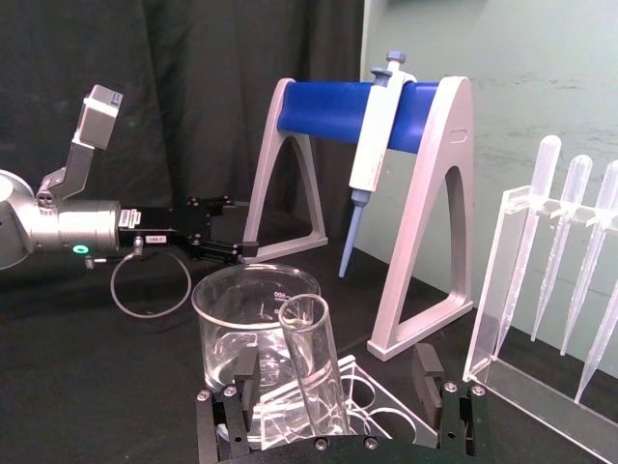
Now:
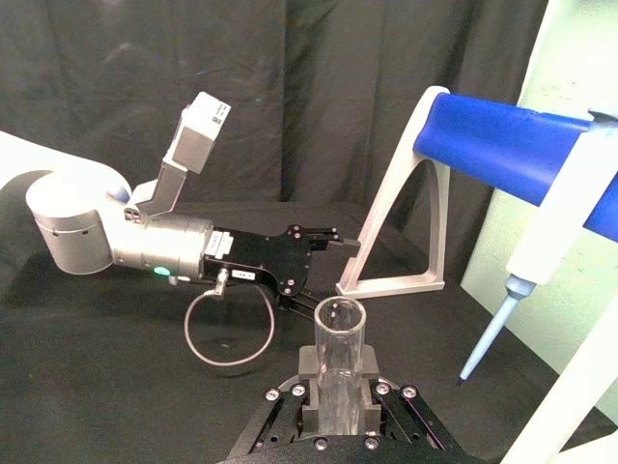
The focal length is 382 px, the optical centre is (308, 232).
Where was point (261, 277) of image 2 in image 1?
[171, 238]
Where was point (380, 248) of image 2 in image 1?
[272, 227]
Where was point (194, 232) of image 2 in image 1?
[105, 211]
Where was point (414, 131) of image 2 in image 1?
[275, 115]
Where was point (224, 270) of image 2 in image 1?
[138, 237]
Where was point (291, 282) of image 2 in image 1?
[197, 235]
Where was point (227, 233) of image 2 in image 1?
[134, 209]
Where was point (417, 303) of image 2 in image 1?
[308, 256]
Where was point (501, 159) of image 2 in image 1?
[336, 119]
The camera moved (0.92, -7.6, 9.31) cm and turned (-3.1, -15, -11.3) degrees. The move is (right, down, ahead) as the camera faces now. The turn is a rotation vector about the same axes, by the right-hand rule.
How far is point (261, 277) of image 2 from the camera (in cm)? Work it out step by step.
Match in image 1: (171, 238)
Lens distortion: small
Without the rotation = (171, 238) rotated by (3.1, 15, 11.3) degrees = (279, 202)
Parallax in y = 202 - 277 = -75 px
Pixels from centre = 202 - 232 = -30 px
Depth = (focal length * move down - pixels from centre * move ahead) / parallax = (382 * (-7.6) - (-30) * 9.31) / (-75) = (-2903.2 - (-279.3)) / (-75) = -2623.9 / (-75) = 35.0 cm
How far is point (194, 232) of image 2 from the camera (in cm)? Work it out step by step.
Match in image 1: (105, 211)
Lens distortion: small
Without the rotation = (105, 211) rotated by (3.1, 15, 11.3) degrees = (227, 166)
Parallax in y = 166 - 232 = -66 px
Pixels from centre = 166 - 232 = -66 px
Depth = (focal length * move down - pixels from centre * move ahead) / parallax = (382 * (-7.6) - (-66) * 9.31) / (-66) = (-2903.2 - (-614.46)) / (-66) = -2288.74 / (-66) = 34.7 cm
